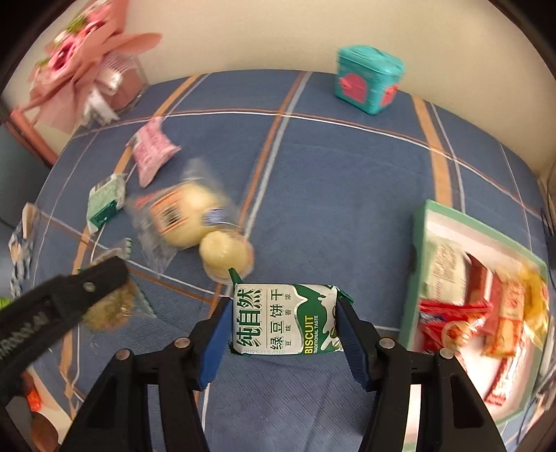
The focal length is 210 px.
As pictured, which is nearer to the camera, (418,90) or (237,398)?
(237,398)

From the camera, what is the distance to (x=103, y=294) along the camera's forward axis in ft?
0.27

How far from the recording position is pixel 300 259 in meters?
0.18

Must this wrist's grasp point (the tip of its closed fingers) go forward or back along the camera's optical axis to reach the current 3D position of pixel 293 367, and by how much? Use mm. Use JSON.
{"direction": "forward", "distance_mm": 22}

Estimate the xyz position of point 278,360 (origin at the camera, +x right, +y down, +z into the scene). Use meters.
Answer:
(-0.003, 0.093, 0.154)

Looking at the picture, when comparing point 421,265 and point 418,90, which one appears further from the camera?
point 418,90

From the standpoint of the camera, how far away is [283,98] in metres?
0.25

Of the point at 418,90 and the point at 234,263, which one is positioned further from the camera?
the point at 418,90

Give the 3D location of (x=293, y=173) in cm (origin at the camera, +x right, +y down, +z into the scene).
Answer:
(1.2, -7.1, 20.5)

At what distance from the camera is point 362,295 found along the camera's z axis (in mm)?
166

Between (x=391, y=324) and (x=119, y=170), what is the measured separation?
380 millimetres

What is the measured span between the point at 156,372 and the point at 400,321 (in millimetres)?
179

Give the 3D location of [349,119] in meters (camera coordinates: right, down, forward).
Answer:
(0.087, -0.160, 0.231)

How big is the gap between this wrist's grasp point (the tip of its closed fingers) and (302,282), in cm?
4.7

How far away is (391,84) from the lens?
7.50 inches

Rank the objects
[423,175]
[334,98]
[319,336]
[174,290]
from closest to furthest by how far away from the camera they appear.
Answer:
[319,336] < [174,290] < [423,175] < [334,98]

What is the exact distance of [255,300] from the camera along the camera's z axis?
0.363ft

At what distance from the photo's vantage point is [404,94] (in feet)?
0.86

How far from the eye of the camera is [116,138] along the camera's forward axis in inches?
10.39

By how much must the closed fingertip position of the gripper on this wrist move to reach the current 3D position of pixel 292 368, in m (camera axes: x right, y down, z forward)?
(0.007, 0.062, 0.022)

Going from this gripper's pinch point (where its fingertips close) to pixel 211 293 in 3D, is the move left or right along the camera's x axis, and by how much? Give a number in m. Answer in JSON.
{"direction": "left", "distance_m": 0.061}

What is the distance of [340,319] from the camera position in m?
0.10

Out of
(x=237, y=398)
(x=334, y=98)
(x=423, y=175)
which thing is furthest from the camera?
(x=334, y=98)

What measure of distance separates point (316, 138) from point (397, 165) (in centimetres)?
9.7

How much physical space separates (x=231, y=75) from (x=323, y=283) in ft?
1.25

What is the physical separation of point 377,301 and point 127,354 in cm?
17.6

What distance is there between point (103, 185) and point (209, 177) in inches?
6.02
